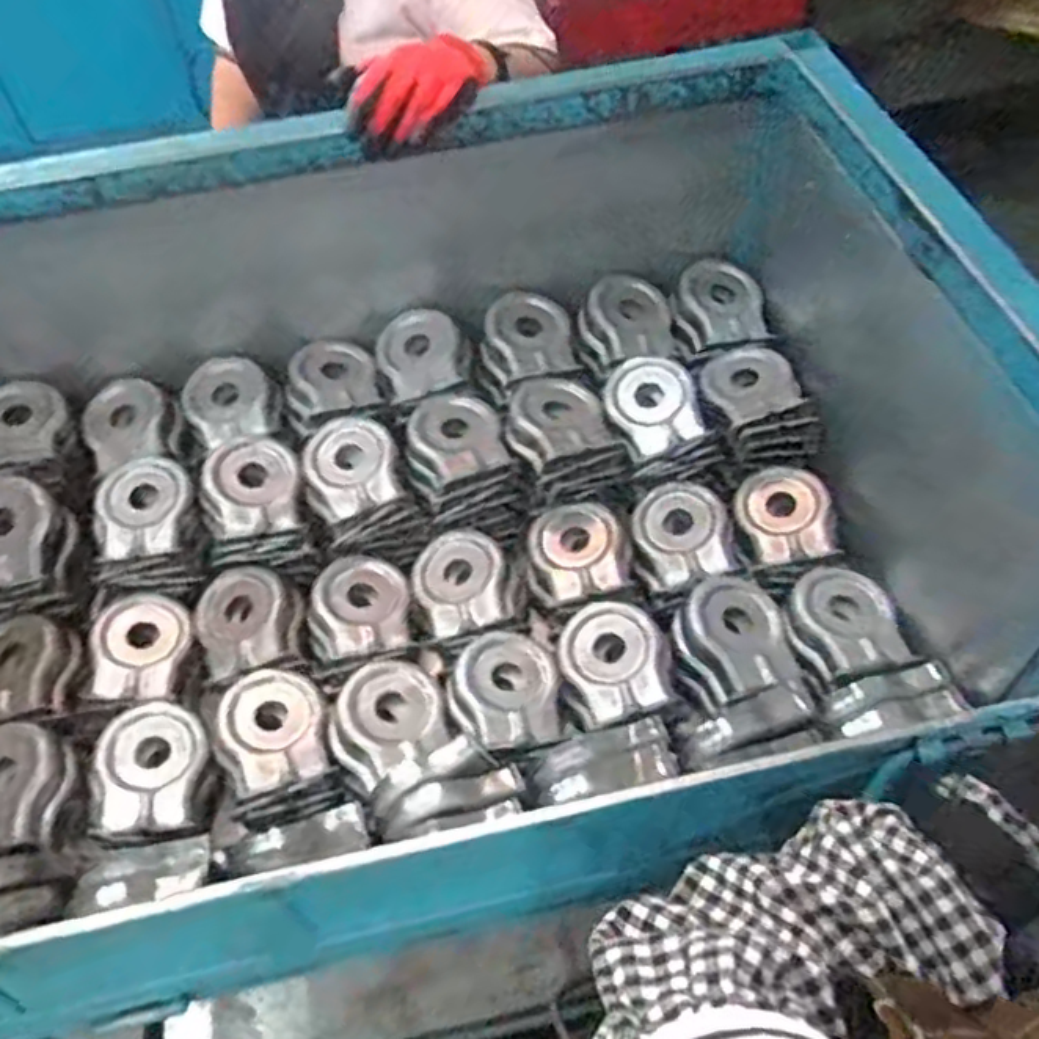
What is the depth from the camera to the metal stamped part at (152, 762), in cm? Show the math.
Edge pixels: (151, 702), (151, 837)
Real span parallel to the image plane ≈ 12.4 cm
Span in the image = 837 − 702 = 135 px
Focal length ≈ 900 px
Depth = focal length × real span / span in the image = 900 × 12.4 / 135 = 82.7 cm
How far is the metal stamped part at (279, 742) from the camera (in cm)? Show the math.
Edge pixels: (266, 669), (266, 796)
Real span parallel to the image plane ≈ 11.8 cm
Span in the image = 796 − 669 = 127 px
Depth = focal length × real span / span in the image = 900 × 11.8 / 127 = 83.6 cm
